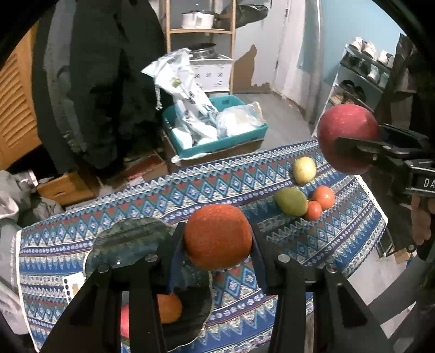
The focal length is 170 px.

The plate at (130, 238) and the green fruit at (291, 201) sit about 33.7 cm from each other.
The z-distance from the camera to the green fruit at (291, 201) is 33.4 cm.
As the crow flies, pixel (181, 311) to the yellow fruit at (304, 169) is 41.6 cm.
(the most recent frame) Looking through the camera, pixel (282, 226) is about 35.0 cm away.
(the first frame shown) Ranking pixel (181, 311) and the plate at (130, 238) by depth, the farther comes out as the plate at (130, 238).
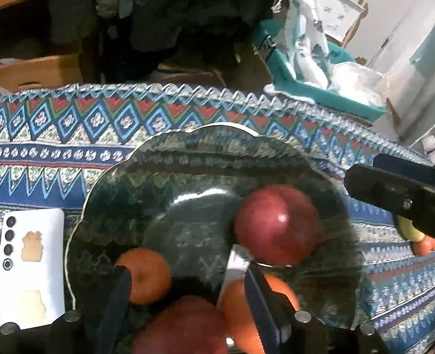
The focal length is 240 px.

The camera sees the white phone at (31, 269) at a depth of 15.0 cm.
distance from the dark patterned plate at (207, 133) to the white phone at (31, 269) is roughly 20.7 cm
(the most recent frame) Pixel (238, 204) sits 23.6 cm from the camera.
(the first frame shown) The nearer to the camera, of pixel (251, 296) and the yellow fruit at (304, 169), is pixel (251, 296).
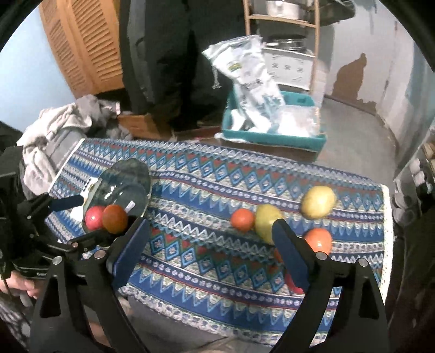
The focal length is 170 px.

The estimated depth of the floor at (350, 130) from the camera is 92.9 cm.
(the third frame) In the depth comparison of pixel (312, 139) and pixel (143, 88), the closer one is pixel (312, 139).
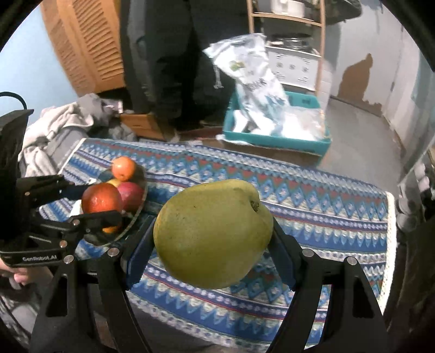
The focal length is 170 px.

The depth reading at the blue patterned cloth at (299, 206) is 32.7 cm.
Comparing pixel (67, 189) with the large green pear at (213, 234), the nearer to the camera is the large green pear at (213, 234).
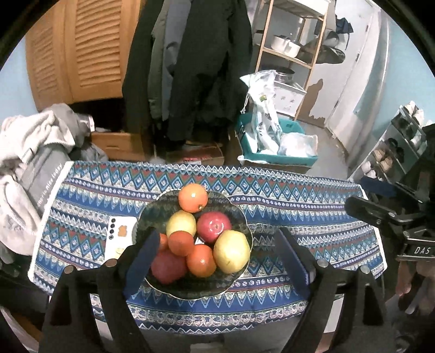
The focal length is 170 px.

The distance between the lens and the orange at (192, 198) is 33.6 cm.
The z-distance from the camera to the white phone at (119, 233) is 32.7 cm.
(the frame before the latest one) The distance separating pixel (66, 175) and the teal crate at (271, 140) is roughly 78.8 cm.
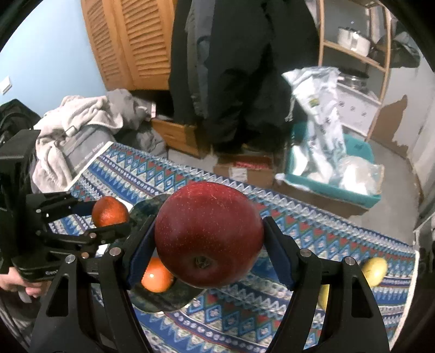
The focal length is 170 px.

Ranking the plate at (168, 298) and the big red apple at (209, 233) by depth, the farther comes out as the plate.
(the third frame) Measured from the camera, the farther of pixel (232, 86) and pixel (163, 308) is pixel (232, 86).
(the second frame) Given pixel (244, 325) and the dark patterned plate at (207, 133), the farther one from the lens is the dark patterned plate at (207, 133).
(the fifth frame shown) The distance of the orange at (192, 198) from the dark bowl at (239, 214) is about 10.9 cm.
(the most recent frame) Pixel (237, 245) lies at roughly 7.9 cm from the camera.
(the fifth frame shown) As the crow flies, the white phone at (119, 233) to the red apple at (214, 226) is 22.2 cm.
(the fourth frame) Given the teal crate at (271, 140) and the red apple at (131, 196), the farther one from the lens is the teal crate.
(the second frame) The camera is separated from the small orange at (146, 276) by 15.1 cm.
